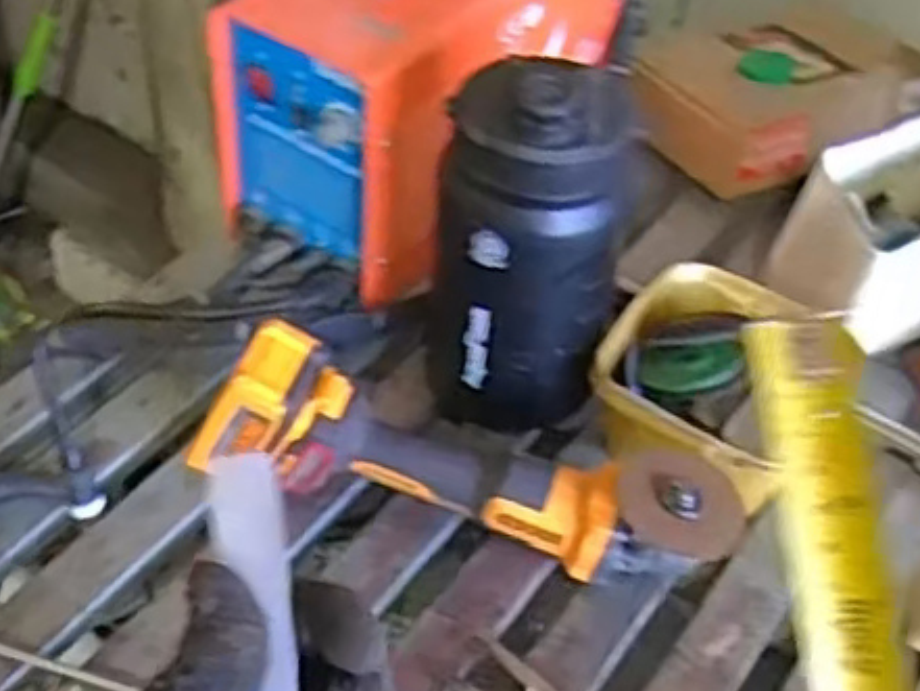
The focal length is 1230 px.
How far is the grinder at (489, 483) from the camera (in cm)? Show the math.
Edges: (221, 388), (740, 536)
Actual span ≈ 37.4 cm
Span in pixels = √((740 − 221)² + (536 − 388)²) = 540 px
Distance from the camera = focal length × actual span / span in pixels = 1230 × 37.4 / 540 = 85.2 cm
